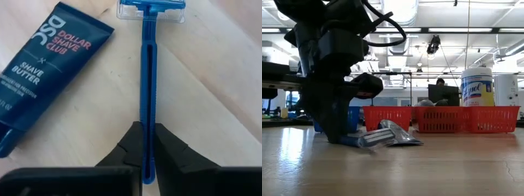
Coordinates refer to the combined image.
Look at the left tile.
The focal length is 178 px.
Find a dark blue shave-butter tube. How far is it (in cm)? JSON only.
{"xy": [31, 76], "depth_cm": 9.7}
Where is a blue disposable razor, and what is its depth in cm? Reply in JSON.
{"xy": [146, 82], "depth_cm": 10.7}
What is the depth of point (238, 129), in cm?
11.0
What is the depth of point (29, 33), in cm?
12.3
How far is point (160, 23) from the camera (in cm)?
12.1
